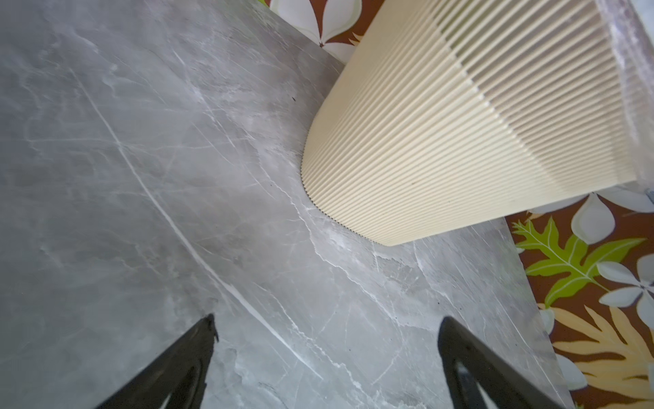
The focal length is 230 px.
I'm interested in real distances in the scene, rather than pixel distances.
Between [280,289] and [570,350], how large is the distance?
2.578 feet

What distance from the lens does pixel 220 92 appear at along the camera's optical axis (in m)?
0.277

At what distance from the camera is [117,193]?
0.598 feet

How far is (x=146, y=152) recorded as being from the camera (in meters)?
0.205

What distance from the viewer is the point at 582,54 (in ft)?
0.367

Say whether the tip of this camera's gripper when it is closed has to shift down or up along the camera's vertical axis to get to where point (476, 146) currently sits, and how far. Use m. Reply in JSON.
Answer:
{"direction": "up", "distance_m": 0.088}

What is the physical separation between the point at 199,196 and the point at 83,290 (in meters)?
0.098

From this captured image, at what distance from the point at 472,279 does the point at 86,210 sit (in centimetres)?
55.5

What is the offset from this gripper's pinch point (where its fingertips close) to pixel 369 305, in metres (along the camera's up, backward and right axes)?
(-0.069, -0.185, 0.054)

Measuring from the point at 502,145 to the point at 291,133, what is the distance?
0.238 metres

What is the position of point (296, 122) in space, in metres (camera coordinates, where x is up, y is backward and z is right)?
(0.108, -0.333, -0.042)

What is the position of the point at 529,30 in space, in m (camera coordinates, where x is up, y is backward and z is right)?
(0.081, -0.115, 0.103)

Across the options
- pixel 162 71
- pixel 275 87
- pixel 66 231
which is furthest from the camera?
pixel 275 87

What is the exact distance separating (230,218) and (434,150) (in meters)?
0.192

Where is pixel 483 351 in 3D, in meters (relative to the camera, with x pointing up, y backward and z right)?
(-0.045, -0.073, 0.051)

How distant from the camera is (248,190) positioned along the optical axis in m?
0.247

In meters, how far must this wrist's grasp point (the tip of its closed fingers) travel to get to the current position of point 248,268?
0.142

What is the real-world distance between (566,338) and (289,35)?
3.020 feet

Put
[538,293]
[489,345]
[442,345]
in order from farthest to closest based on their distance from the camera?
[538,293] > [489,345] > [442,345]

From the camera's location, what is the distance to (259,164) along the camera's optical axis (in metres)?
0.268

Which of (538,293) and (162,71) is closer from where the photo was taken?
(162,71)

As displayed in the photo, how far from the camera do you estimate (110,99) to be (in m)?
0.206

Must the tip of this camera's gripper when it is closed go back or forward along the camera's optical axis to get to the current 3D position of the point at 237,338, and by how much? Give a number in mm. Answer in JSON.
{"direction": "forward", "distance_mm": 95}

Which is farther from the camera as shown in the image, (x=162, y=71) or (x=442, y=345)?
(x=162, y=71)

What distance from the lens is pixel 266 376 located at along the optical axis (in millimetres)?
192

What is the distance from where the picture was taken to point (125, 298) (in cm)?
16.2

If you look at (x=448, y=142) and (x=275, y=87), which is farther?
(x=275, y=87)
